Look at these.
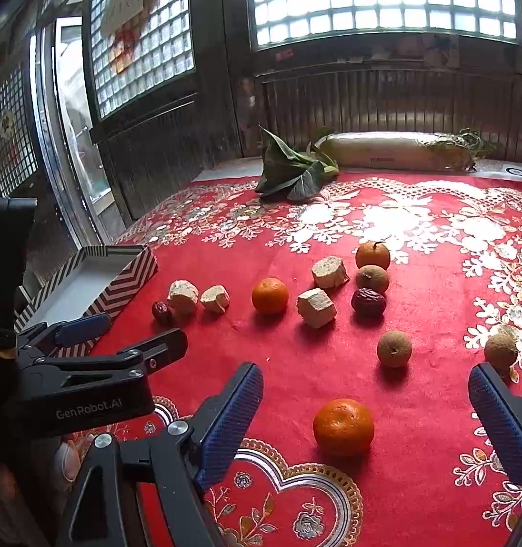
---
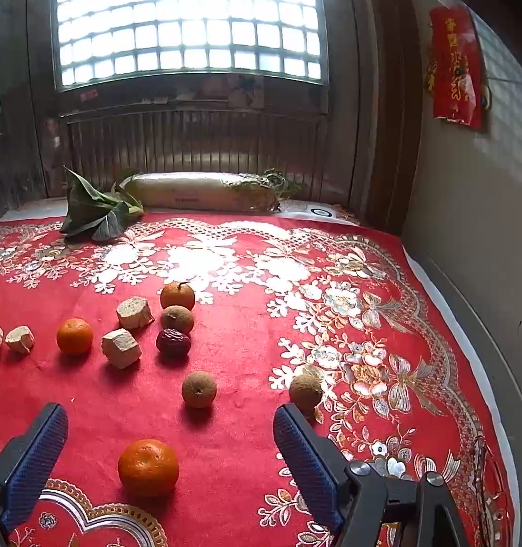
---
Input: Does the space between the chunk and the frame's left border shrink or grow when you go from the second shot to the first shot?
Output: grow
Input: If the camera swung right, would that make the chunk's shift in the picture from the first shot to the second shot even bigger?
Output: yes
